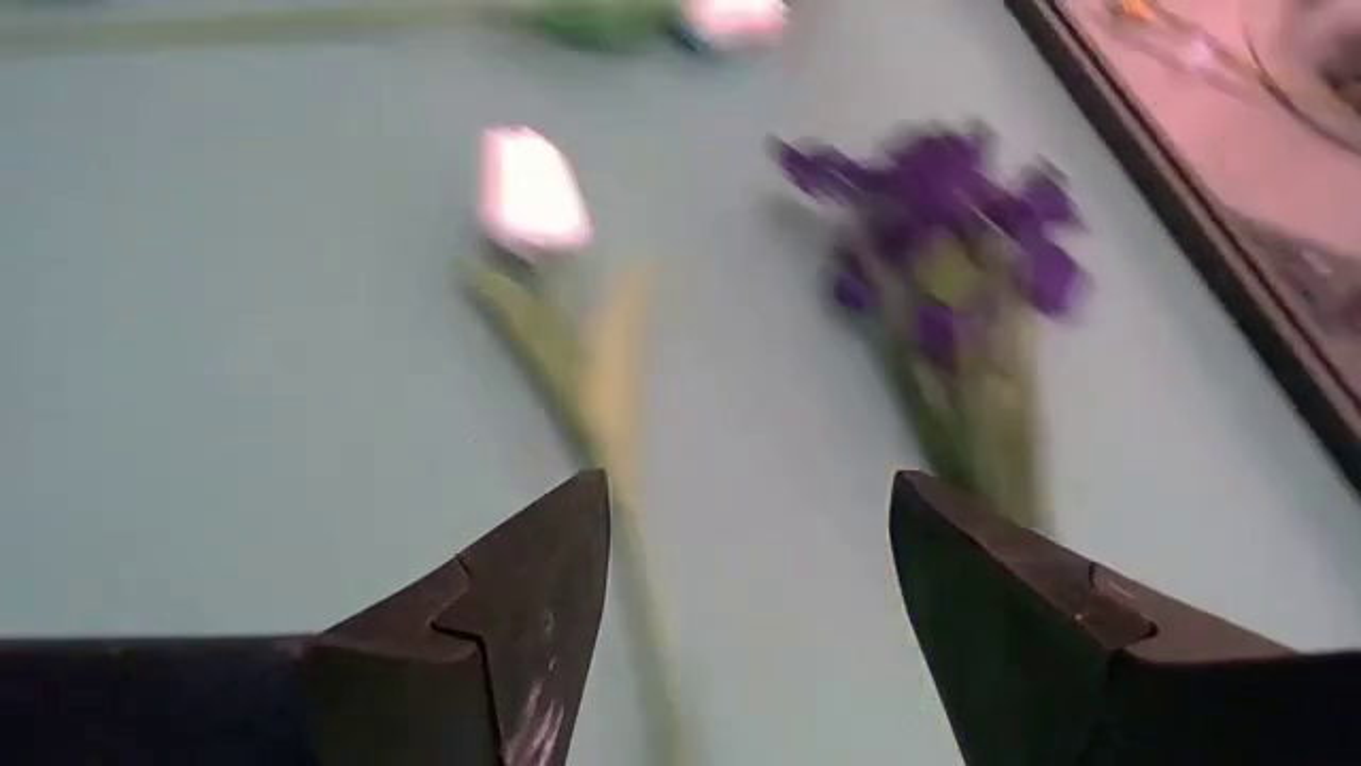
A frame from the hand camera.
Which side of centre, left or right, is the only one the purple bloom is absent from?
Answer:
left
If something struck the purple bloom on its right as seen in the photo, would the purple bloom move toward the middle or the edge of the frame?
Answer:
the middle
